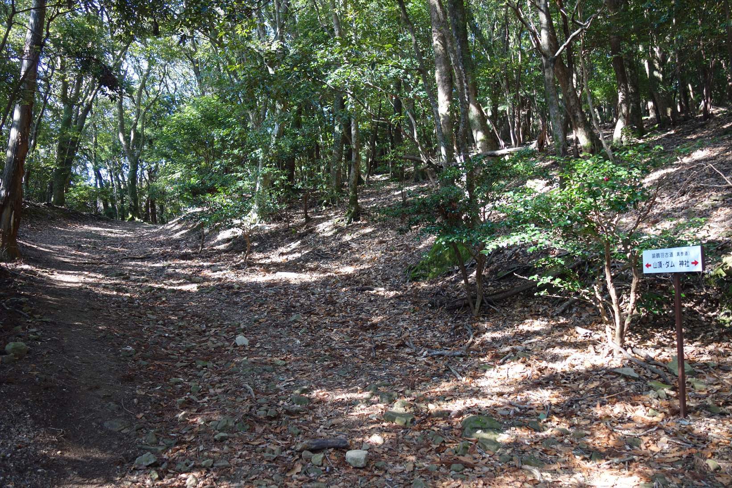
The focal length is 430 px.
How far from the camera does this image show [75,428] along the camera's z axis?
3855mm

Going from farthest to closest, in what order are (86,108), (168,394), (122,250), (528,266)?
(86,108), (122,250), (528,266), (168,394)

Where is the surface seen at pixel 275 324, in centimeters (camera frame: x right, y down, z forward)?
(-164, 145, 774)

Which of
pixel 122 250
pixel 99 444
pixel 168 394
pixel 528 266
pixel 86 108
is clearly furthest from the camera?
pixel 86 108

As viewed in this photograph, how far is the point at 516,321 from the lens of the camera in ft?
21.6

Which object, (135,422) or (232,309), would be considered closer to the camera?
(135,422)

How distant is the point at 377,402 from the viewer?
16.3 feet

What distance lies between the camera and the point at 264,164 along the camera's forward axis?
1491 centimetres

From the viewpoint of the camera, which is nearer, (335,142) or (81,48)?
(81,48)

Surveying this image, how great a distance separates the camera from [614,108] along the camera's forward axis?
1203 inches

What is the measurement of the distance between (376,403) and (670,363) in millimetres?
3352

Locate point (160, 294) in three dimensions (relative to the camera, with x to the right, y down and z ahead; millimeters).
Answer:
(-4316, 1061, 8961)

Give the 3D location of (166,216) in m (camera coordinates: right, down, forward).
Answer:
(-21.36, -2.99, 45.84)

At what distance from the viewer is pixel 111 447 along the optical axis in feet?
12.4

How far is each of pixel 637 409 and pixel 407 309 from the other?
13.9 ft

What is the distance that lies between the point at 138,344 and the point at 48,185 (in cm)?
3343

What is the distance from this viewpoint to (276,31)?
1556cm

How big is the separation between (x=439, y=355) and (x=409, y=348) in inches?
21.7

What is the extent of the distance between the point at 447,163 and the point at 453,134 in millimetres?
1450

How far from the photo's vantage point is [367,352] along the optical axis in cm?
648

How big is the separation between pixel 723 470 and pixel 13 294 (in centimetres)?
882

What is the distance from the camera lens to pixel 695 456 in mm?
3480
